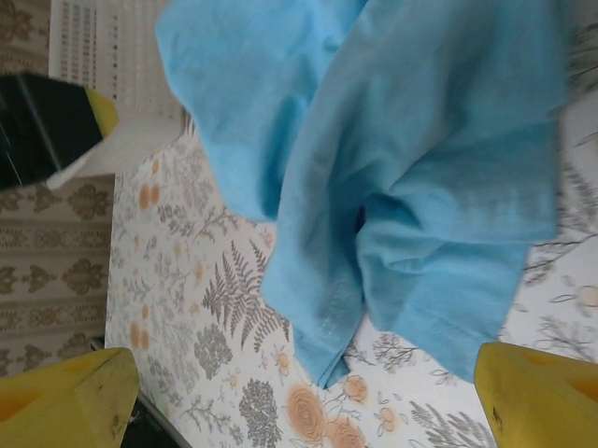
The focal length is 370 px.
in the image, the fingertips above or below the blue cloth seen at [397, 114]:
below
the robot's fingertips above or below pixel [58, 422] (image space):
above
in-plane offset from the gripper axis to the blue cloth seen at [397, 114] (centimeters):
3.7 to the right, 5.0 up
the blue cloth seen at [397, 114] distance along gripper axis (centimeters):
7.8
